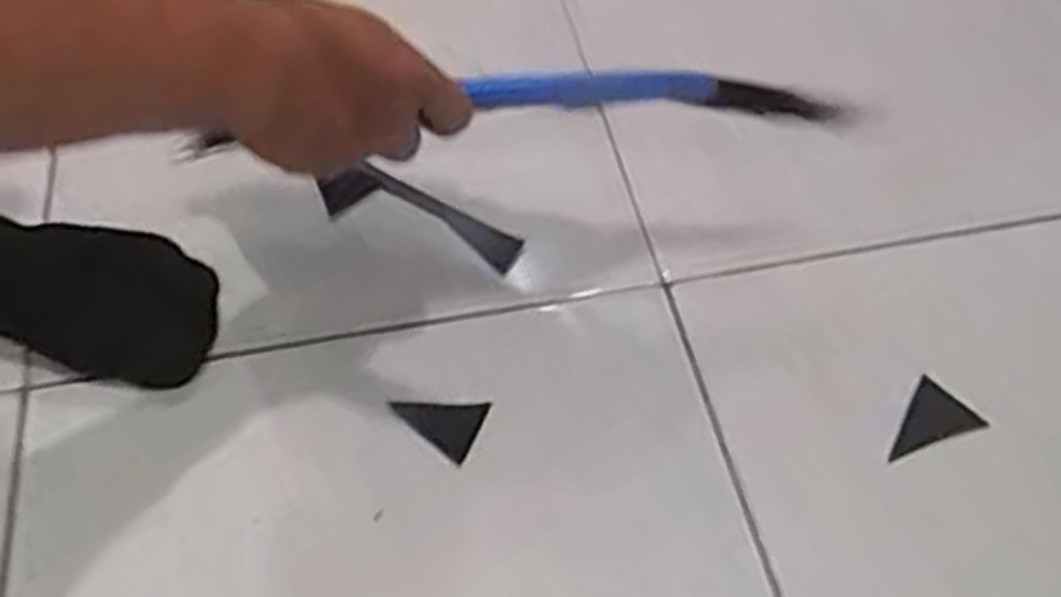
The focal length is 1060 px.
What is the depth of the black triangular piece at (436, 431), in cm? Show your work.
Opposite edges: (389, 406), (490, 409)
True size ≈ 5.9 cm
Size in the image = √((490 − 389)² + (409 − 406)²) = 101 px
Depth = focal length × true size ÷ size in the image = 1060 × 5.9 ÷ 101 = 61.9 cm
